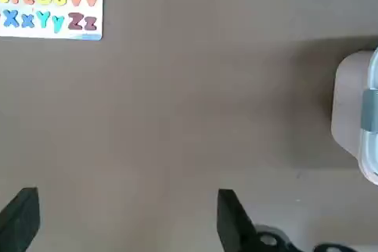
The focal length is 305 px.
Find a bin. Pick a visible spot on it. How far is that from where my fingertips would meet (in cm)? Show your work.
Where the fingertips would meet: at (130, 193), depth ≈ 15.6 cm
Bin: at (348, 107), depth ≈ 53.4 cm
Forward = object depth - fingertip depth = 53.4 - 15.6 = 37.8 cm
Right of the fingertips ≈ 36.8 cm
Down from the fingertips ≈ -2.8 cm
Total distance = √(forward² + right² + down²) = √(37.8² + 36.8² + (-2.8)²) = 52.8 cm
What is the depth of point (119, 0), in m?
0.585
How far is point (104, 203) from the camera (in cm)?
68.0
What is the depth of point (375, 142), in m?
0.476
